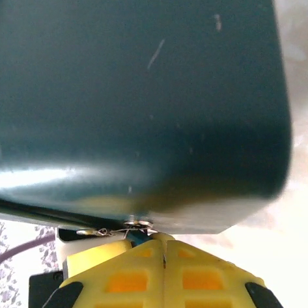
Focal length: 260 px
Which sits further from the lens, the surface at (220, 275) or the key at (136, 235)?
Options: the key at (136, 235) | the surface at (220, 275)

the key at (136, 235)

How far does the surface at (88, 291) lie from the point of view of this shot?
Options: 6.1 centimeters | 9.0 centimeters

6.1 centimeters

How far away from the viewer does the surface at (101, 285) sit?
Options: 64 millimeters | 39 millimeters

64 millimeters

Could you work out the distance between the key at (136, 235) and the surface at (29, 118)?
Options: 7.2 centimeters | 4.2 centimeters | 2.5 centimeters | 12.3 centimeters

7.2 centimeters

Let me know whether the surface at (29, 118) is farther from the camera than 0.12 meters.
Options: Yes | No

No

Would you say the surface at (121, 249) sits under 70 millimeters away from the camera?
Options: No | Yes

No

